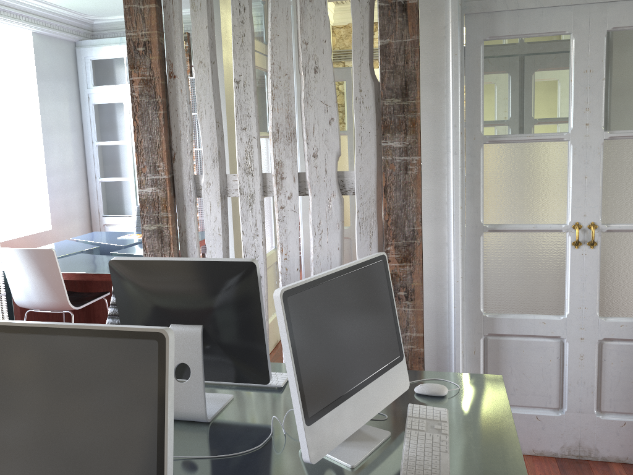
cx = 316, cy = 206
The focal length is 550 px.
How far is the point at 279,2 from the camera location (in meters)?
2.62

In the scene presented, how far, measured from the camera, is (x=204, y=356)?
1.70m

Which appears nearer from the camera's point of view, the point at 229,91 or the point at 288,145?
the point at 288,145

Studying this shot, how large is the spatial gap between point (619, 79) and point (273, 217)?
8.30ft

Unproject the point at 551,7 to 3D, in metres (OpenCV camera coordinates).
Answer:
(1.02, -0.86, 2.37)

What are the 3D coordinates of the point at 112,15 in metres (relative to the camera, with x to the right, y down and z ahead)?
(-2.27, -2.13, 6.07)

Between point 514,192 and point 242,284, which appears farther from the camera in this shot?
point 514,192

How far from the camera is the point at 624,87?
7.76ft

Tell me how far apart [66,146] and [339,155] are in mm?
4660

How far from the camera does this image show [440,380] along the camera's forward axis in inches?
72.7

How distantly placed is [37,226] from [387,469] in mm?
5692

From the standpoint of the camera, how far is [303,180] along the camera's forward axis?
273cm

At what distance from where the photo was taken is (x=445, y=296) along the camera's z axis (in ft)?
8.50

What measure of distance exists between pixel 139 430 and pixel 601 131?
2216mm

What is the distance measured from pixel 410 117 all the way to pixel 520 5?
67cm

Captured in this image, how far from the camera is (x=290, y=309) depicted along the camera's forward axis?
128cm

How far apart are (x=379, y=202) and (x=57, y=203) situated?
15.3 ft

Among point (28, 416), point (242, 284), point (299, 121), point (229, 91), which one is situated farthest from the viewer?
point (299, 121)

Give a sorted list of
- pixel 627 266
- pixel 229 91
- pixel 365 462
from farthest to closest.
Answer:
pixel 229 91
pixel 627 266
pixel 365 462

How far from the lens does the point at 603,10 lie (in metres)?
2.33

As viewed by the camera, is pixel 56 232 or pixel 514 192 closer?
pixel 514 192

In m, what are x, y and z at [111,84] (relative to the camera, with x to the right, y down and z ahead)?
(-2.52, -1.51, 6.74)

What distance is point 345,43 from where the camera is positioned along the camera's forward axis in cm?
603
